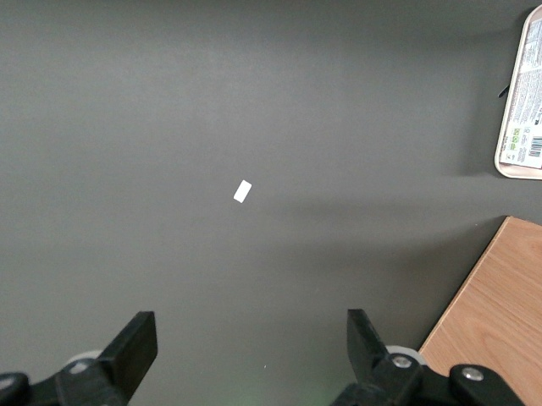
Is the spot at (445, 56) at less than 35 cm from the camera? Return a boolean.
false
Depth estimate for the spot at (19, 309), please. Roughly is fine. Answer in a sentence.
The scene depth at the spot at (19, 309) is 62 cm.
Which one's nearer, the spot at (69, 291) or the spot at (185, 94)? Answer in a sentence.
Of the spot at (69, 291) and the spot at (185, 94), nearest the camera position is the spot at (185, 94).
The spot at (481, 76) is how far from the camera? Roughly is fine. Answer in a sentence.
From where the picture was taken, the spot at (481, 76) is about 51 cm away.
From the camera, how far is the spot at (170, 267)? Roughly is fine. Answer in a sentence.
The distance from the camera to the spot at (170, 267) is 60 cm.
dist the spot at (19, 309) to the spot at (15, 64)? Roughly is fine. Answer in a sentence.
The spot at (15, 64) lies at a distance from the spot at (19, 309) of about 44 cm.
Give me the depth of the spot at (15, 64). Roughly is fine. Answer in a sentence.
Seen from the camera, the spot at (15, 64) lies at a depth of 51 cm.
